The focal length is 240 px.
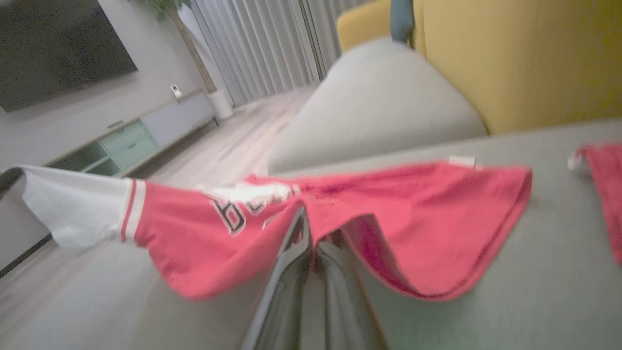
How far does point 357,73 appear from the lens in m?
1.11

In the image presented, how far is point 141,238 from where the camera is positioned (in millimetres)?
235

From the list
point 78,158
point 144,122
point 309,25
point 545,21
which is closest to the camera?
point 545,21

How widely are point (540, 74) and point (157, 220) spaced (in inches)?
23.69

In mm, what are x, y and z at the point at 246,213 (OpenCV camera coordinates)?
(-77, 23, 287)

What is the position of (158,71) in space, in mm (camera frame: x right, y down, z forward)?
(-1793, -1437, 2747)

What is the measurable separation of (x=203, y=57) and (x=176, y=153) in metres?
1.74

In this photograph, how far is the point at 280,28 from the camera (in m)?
3.28

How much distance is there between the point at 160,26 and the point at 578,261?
395.1 cm

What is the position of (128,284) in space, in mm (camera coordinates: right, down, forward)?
(-260, 128, 332)

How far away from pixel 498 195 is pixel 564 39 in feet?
1.08

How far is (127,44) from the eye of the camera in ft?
7.98

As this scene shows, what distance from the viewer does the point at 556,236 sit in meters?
0.19

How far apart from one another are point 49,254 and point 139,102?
171.2 cm

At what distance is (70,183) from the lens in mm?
232

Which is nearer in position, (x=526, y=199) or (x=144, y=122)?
(x=526, y=199)

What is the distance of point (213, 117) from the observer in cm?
308.8

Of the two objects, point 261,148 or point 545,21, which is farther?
point 261,148

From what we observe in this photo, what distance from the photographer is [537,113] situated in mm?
411

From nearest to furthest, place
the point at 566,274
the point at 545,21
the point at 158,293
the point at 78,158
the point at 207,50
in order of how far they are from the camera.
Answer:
the point at 566,274
the point at 158,293
the point at 545,21
the point at 78,158
the point at 207,50

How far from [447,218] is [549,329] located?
0.360ft

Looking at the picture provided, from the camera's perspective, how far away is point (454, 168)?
0.26m

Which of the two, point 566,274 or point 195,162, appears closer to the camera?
point 566,274
